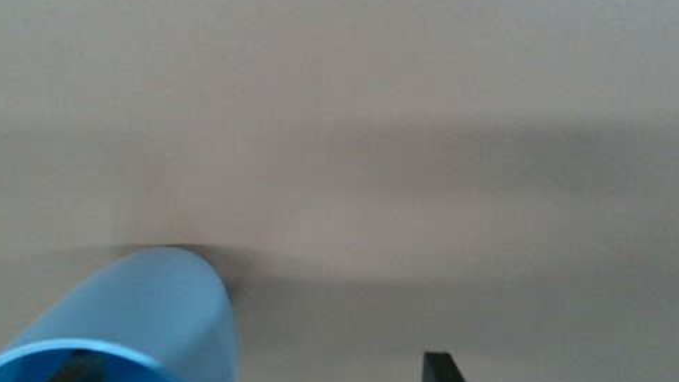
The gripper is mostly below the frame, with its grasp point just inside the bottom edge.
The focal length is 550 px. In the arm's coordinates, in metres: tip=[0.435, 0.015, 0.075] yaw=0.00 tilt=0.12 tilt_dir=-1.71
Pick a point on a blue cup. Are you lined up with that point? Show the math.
Blue cup: at (155, 312)
Going straight down, the gripper lands at: (281, 254)
Gap right in the image ≈ -0.038 m
Gap up in the image ≈ 0.009 m (measured parallel to the ground, though from here the point appears below the landing spot)
Image right, in the arm's axes = (cos(yaw), sin(yaw)) = (cos(0.00), sin(0.00)) = (1.000, 0.000)
Image up, in the arm's axes = (-sin(yaw), cos(yaw)) = (0.000, 1.000)
Move = gap right × image right + gap up × image up = -0.038 × (1.000, 0.000) + 0.009 × (0.000, 1.000) = (-0.038, 0.009) m
New position = tip + move = (0.435, 0.015) + (-0.038, 0.009) = (0.397, 0.024) m
Length of the move = √((-0.038)² + 0.009²) = 0.039 m
Lined up (within 0.02 m)? 0.039 ≥ 0.02, so no
